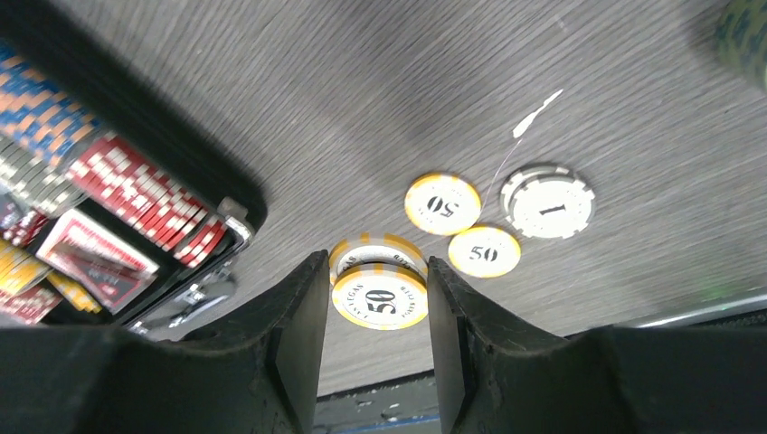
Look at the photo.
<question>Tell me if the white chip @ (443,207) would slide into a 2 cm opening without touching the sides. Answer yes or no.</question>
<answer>No.</answer>
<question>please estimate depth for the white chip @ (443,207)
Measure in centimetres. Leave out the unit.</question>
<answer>20.8</answer>
